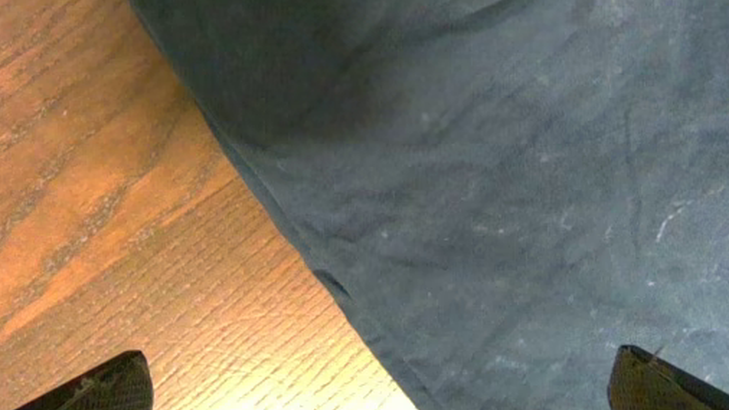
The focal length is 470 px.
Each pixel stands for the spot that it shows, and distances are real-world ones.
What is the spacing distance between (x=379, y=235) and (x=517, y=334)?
0.260 feet

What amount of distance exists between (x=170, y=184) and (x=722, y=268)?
258 mm

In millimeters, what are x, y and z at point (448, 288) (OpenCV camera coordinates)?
(38, 37, 207)

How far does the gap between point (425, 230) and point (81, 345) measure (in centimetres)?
15.1

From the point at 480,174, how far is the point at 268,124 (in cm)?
9.4

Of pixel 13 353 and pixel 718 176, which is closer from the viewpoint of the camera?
pixel 13 353

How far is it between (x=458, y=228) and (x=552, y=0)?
0.111 metres

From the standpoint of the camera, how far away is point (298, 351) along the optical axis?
7.97 inches

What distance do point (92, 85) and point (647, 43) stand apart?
24.4cm

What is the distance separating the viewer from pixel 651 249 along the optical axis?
0.708ft

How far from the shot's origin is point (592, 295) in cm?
21.4

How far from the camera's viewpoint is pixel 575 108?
0.691 ft

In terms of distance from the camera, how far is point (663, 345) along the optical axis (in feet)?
0.719

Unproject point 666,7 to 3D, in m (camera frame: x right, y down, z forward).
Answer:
(0.140, -0.092, 0.214)

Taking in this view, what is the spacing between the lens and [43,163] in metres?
0.190

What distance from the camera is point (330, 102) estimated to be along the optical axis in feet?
0.655

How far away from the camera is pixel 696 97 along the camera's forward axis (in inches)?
8.49

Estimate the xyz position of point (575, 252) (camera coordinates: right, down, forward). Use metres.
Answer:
(0.098, 0.022, 0.212)

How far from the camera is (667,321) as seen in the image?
0.218 meters

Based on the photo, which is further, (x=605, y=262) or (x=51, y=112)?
(x=605, y=262)
